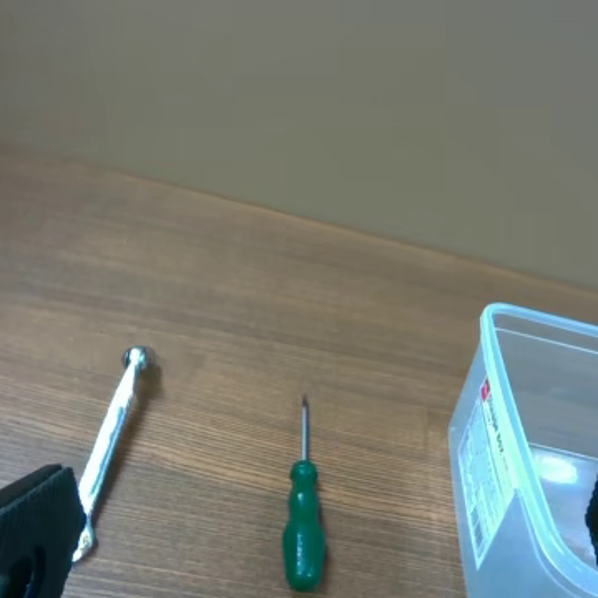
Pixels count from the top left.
> If a robot wrongly reported which side of the thin metal shaft seen at x=303, y=396 the silver wrench seen at x=142, y=359 is on, what did it report, left or right?
right
> To slide the silver wrench seen at x=142, y=359 toward the screwdriver seen at x=303, y=532, which way should I push it, left or right, from the camera's view?
right
